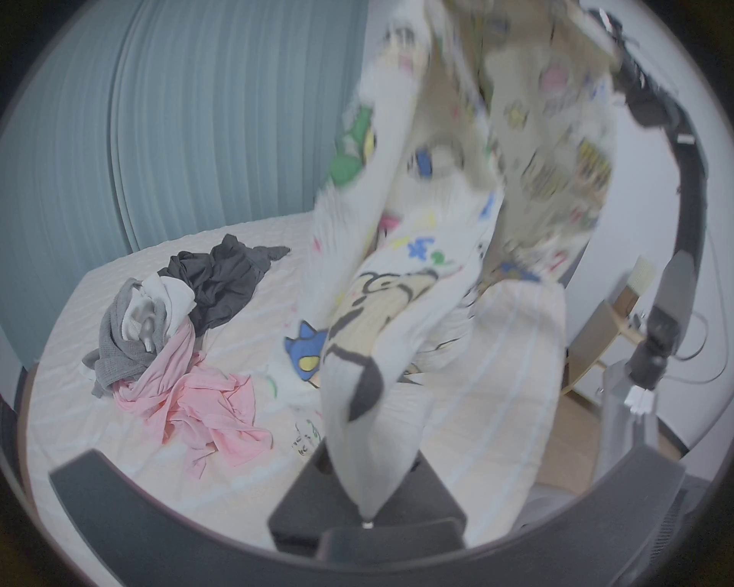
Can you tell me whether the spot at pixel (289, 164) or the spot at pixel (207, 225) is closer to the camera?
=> The spot at pixel (207, 225)
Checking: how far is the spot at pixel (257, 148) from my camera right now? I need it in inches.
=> Around 39.8 inches
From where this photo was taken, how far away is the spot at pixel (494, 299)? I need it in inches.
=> Around 21.3 inches
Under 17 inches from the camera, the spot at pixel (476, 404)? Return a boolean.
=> True
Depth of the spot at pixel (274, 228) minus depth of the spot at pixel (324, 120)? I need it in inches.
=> Around -13.0 inches
